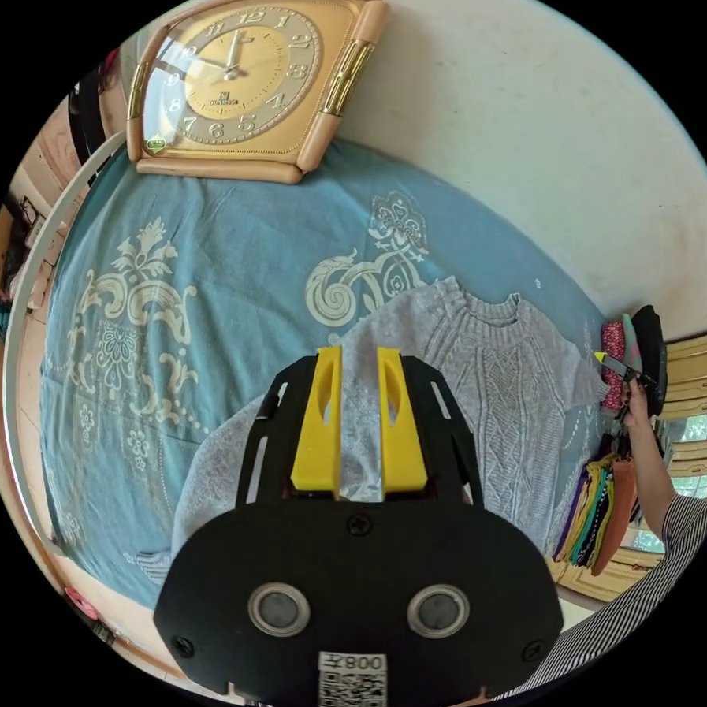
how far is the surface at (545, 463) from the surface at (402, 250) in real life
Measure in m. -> about 0.565 m
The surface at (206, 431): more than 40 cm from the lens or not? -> no
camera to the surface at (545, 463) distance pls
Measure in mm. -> about 360 mm
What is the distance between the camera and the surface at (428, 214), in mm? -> about 350 mm
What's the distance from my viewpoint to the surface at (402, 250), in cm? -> about 32.3 cm
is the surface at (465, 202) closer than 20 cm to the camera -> no
